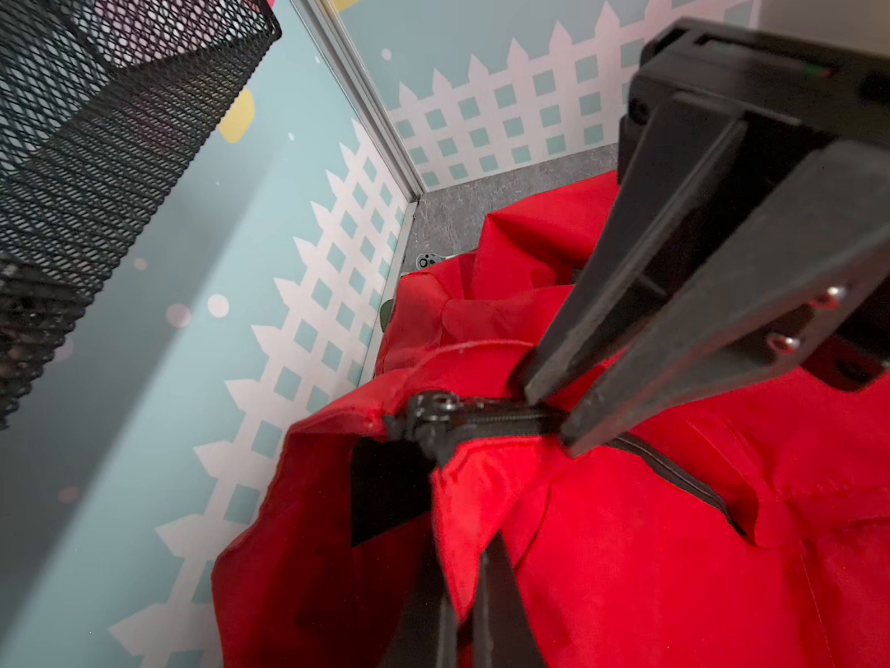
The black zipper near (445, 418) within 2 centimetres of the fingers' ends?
No.

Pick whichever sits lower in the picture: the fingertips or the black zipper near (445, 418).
The fingertips.

